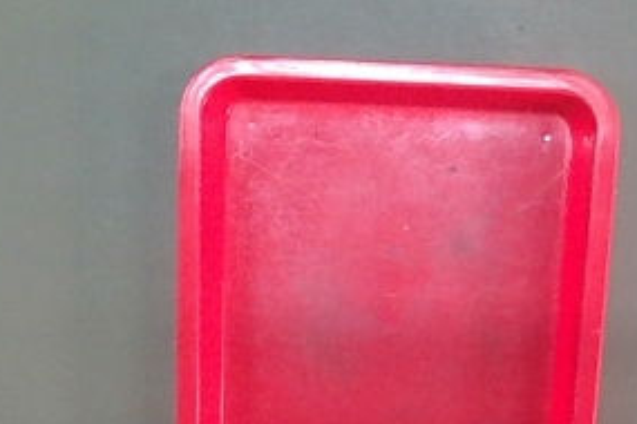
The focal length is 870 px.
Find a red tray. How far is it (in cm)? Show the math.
Pixel: (394, 224)
Endpoints: (180, 315), (600, 332)
Size in the image = √((600 - 180)² + (332 - 315)²) = 420 px
Physical size ≈ 26.4 cm
Depth = focal length · physical size / size in the image = 870 · 26.4 / 420 = 54.7 cm
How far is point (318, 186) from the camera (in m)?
0.556
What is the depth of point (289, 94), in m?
0.544
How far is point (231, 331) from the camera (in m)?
0.572
